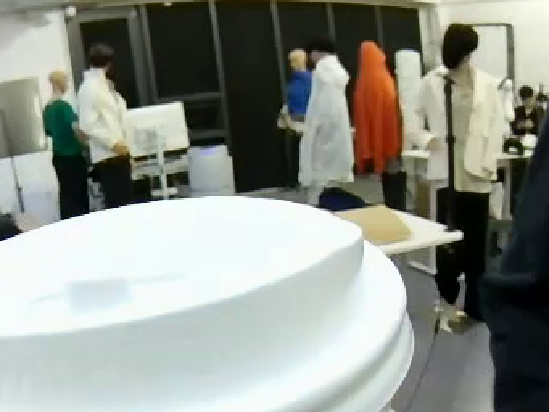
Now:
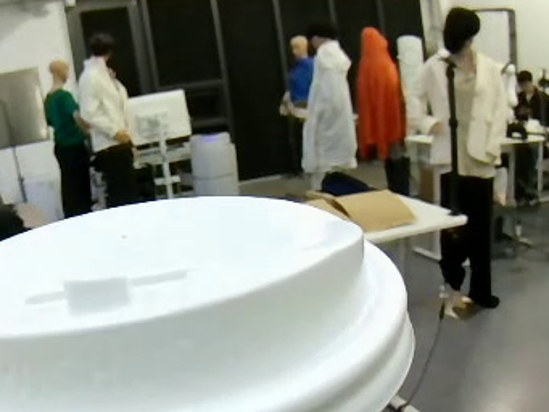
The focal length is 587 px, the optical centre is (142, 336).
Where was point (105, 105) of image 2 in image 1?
[104, 116]
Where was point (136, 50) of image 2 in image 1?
[135, 62]
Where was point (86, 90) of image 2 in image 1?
[85, 101]
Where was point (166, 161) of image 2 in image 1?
[164, 173]
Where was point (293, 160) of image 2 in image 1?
[290, 173]
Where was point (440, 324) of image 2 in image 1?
[434, 338]
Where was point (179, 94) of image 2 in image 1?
[177, 106]
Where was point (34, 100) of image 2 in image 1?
[33, 110]
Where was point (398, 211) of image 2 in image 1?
[394, 227]
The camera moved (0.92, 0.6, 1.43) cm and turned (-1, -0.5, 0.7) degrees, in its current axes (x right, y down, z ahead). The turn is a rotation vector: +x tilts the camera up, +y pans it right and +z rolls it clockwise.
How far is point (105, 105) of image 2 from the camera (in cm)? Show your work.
Same point in image 1: (104, 116)
Lens distortion: too large to triangulate
Estimated depth ≈ 405.9 cm
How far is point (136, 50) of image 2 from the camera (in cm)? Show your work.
Same point in image 1: (135, 62)
Lens distortion: too large to triangulate
Estimated depth ≈ 608.7 cm
